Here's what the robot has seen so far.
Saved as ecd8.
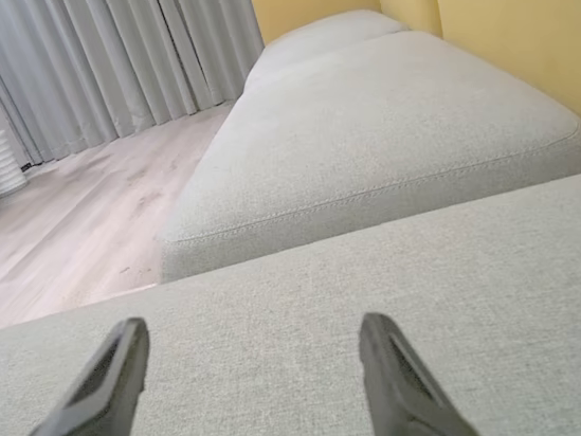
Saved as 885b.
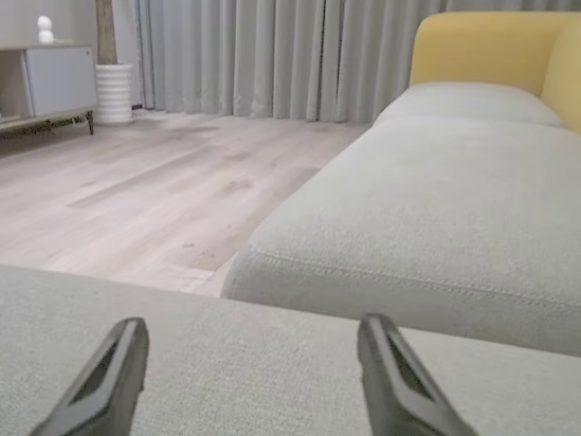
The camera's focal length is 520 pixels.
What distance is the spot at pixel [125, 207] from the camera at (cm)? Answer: 184.1 cm
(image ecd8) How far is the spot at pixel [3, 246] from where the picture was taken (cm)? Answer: 218.3 cm
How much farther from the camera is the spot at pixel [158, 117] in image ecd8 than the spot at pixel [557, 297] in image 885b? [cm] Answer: 326.4 cm
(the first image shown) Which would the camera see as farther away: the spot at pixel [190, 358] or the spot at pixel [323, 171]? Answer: the spot at pixel [323, 171]
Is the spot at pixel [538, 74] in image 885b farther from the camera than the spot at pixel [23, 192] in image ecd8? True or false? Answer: false
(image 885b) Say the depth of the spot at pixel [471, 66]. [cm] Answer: 270.0 cm
